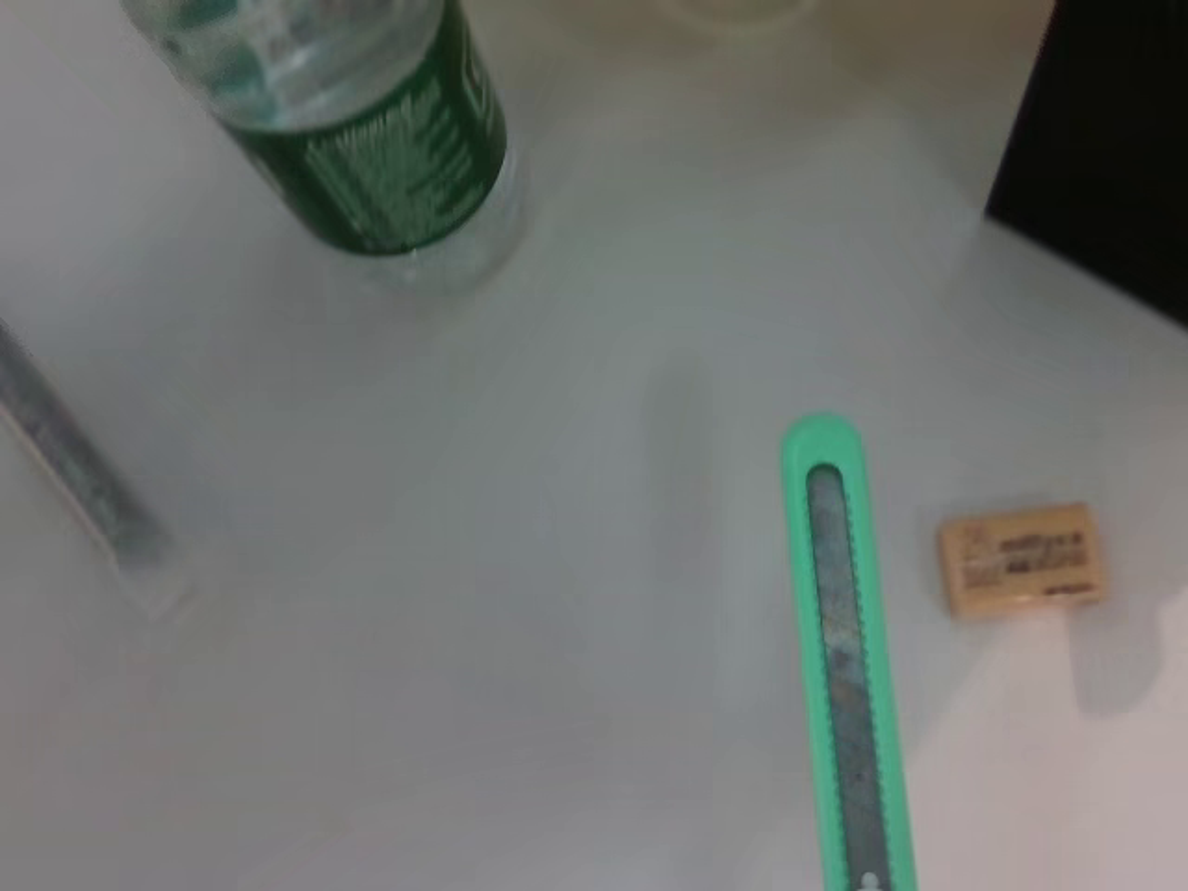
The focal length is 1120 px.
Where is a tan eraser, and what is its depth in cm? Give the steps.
Location: (1021, 559)
Edges: (1013, 510), (1027, 608)
Size in the image = √((1027 - 1013)² + (608 - 510)²) = 99 px
True size ≈ 2.2 cm
Distance = focal length × true size / size in the image = 1120 × 2.2 / 99 = 24.9 cm
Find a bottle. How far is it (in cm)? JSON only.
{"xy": [355, 121], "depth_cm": 22.9}
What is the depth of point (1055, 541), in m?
0.253
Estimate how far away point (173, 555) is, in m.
0.295
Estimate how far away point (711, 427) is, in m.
0.285
